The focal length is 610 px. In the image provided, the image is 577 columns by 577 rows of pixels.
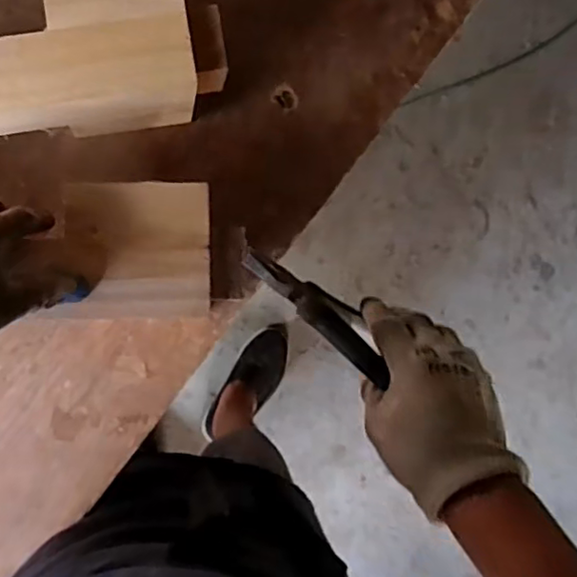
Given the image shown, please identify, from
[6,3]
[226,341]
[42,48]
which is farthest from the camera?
[226,341]

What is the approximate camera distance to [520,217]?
1436 millimetres

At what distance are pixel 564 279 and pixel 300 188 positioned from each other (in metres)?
1.007

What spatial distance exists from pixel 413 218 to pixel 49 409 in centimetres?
101.6

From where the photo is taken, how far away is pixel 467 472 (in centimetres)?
44.0

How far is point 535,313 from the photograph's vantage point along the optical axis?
1450 millimetres

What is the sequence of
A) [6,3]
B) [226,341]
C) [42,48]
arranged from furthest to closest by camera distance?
[226,341] > [6,3] > [42,48]

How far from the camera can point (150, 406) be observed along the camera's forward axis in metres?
0.586

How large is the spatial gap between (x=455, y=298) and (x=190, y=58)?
1.048 meters

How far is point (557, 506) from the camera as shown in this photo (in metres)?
1.484

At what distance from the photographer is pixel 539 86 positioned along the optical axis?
1.430m

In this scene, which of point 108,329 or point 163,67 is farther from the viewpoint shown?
point 108,329

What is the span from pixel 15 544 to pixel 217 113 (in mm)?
450

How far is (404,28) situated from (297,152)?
0.174 m

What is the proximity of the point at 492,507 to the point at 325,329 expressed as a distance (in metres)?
0.153

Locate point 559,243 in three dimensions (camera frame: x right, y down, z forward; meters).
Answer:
(0.561, -0.109, 1.445)

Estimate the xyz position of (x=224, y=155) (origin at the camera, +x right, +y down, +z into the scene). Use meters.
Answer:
(-0.066, -0.135, 0.604)

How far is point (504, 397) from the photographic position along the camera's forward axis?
1456 millimetres

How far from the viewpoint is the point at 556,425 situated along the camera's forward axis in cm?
145.3

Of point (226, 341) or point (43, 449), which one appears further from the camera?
point (226, 341)

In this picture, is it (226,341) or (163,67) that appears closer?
(163,67)

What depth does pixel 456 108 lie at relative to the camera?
1.424 meters

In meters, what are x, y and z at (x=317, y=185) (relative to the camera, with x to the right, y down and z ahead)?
(0.025, -0.105, 0.620)
